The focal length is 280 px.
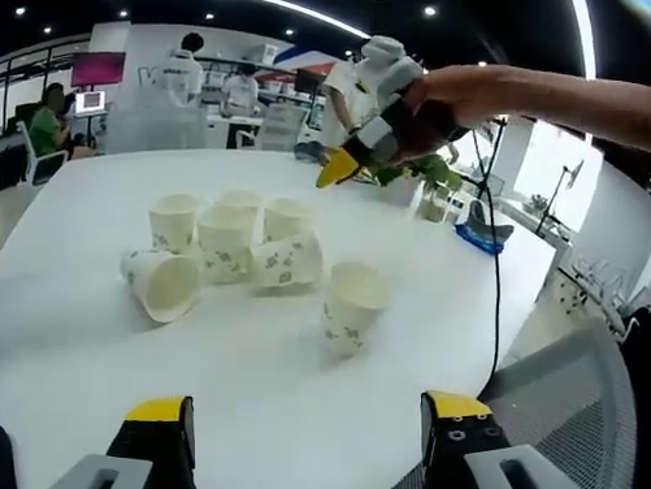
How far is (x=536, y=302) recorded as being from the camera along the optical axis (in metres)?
0.543

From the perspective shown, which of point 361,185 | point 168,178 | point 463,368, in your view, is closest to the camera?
point 463,368

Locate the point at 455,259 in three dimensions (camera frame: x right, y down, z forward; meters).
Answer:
(0.317, 0.031, 0.615)

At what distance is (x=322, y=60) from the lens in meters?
4.902

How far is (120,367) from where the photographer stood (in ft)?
0.601

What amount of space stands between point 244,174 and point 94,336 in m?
0.661

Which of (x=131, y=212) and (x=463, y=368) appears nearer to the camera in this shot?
(x=463, y=368)

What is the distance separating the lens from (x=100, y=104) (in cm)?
182.6

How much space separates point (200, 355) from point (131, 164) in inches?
30.82

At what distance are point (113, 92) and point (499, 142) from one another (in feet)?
13.311

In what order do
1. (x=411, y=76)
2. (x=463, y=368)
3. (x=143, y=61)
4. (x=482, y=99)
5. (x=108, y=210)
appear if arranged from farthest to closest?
(x=143, y=61)
(x=108, y=210)
(x=463, y=368)
(x=411, y=76)
(x=482, y=99)

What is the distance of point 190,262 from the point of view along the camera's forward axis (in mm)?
259

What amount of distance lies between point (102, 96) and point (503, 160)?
632.1cm

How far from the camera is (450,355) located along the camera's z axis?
31.8 centimetres

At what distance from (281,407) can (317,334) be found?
10.5cm

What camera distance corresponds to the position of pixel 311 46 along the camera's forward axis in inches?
180.03

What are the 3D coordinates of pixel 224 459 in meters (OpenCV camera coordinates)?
(-0.074, 0.161, 0.149)

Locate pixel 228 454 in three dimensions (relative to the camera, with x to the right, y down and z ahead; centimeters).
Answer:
(-7.2, 15.9, 15.4)

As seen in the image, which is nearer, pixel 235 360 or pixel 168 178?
pixel 235 360

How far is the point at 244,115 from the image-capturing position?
3.470m

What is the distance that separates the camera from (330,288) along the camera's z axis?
0.267 meters

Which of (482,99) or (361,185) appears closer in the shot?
(482,99)

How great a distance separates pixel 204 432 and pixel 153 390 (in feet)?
0.199
